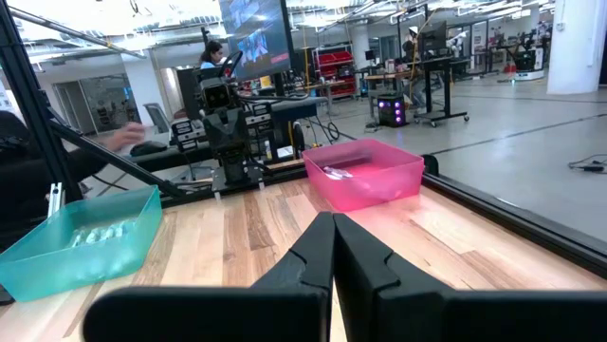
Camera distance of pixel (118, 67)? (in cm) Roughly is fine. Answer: 455
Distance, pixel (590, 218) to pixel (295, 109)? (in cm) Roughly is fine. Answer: 195
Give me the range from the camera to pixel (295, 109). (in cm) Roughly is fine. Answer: 121
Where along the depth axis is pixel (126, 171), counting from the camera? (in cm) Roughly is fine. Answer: 68
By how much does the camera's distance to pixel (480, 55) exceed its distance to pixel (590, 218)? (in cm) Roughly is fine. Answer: 343
